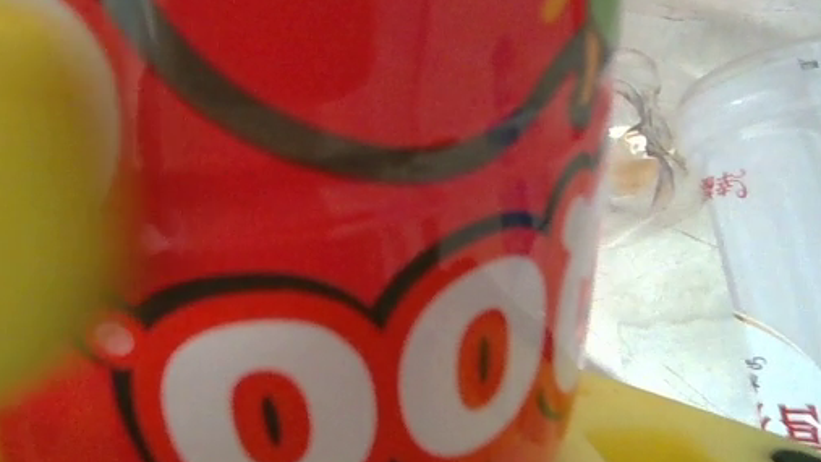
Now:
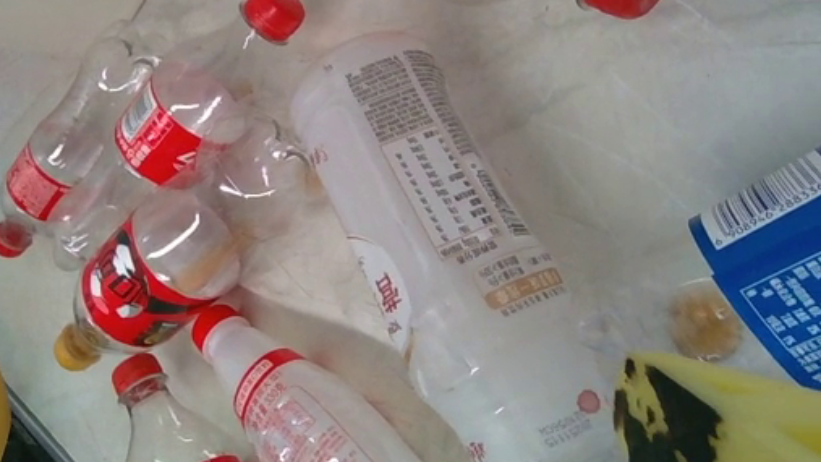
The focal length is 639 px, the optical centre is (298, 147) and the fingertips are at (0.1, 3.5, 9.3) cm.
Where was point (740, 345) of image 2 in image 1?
out of view
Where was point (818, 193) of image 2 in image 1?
out of view
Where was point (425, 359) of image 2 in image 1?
out of view
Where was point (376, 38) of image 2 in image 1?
out of view
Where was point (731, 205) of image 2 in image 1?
out of view
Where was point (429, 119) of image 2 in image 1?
out of view
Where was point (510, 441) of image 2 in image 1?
out of view
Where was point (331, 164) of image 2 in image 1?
[750, 204]
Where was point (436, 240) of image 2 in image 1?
out of view
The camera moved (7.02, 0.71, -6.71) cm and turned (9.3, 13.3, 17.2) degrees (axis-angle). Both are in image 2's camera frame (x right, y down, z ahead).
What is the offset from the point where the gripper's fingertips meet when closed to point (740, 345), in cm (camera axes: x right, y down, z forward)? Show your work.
Same point in image 1: out of view, so can't triangulate
Depth ≈ 21.0 cm
Right of the camera ≈ 14.7 cm
Down from the camera ≈ 6.6 cm
From the fingertips = (right, down, depth) - fingertips = (14.7, 6.6, 21.0) - (0.1, 3.5, 9.3) = (14.6, 3.1, 11.7) cm
Between the fingers? no
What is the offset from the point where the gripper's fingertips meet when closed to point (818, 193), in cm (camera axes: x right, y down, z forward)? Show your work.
Same point in image 1: out of view, so can't triangulate
Depth ≈ 15.6 cm
Right of the camera ≈ 12.9 cm
Down from the camera ≈ 1.1 cm
From the fingertips = (right, down, depth) - fingertips = (12.9, 1.1, 15.6) - (0.1, 3.5, 9.3) = (12.8, -2.4, 6.3) cm
Between the fingers? no
